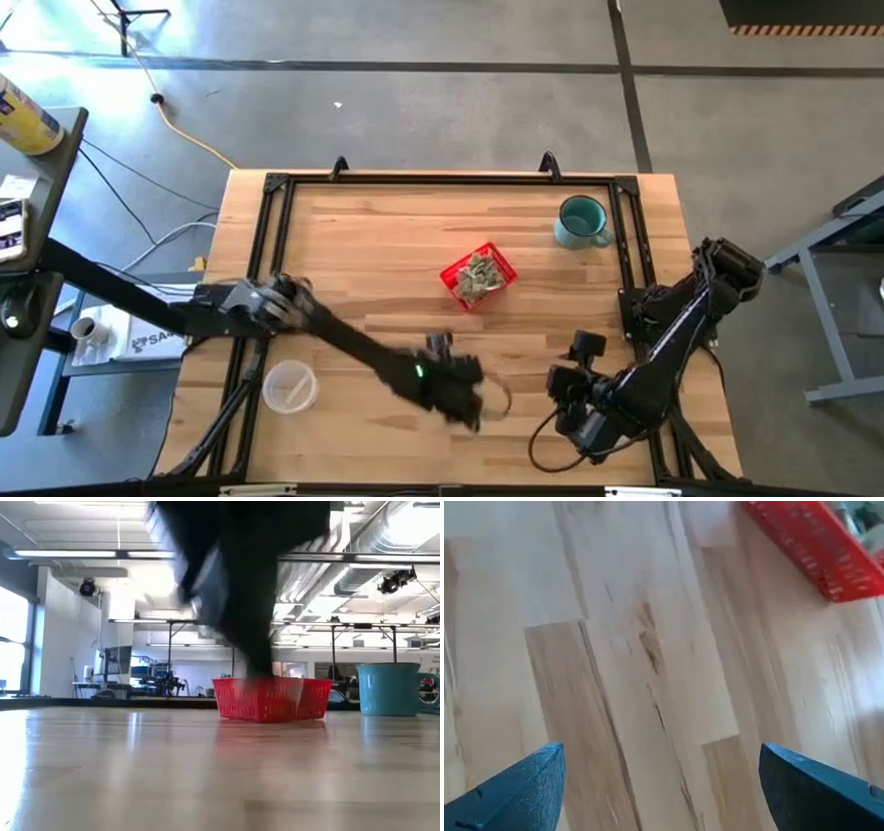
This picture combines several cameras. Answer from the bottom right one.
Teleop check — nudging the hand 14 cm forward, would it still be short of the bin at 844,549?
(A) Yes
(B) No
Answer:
(A)
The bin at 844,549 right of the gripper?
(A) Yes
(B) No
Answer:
(A)
